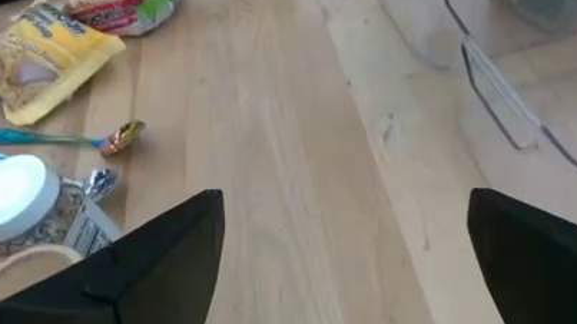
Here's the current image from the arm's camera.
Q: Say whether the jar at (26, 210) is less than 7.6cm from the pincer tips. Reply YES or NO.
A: NO
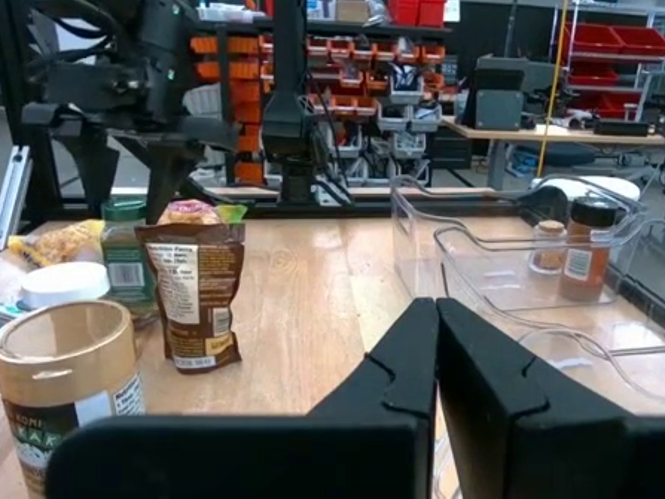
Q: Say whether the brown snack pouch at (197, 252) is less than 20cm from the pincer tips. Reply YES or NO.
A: NO
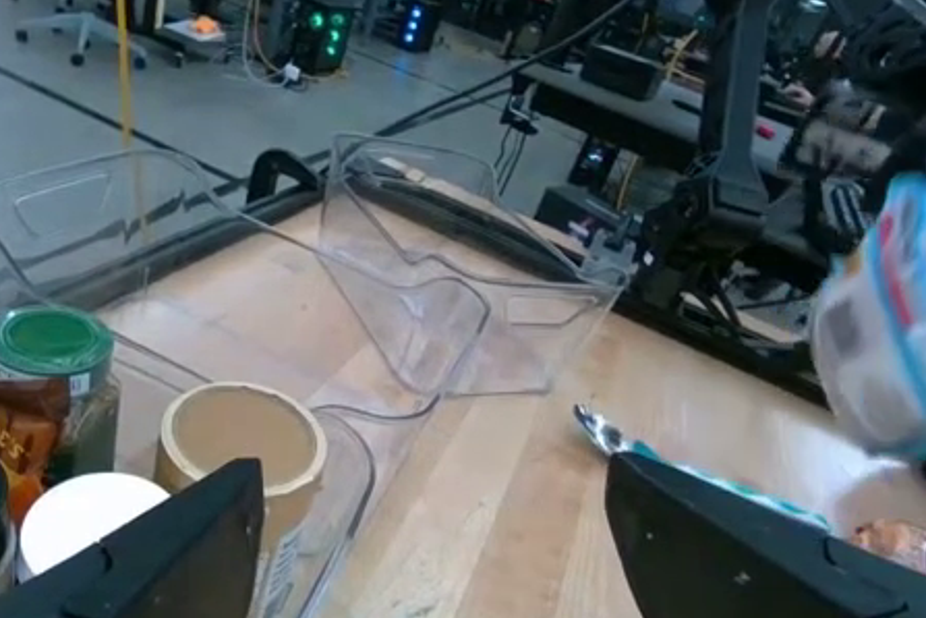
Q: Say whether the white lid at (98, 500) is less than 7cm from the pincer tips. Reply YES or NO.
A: NO
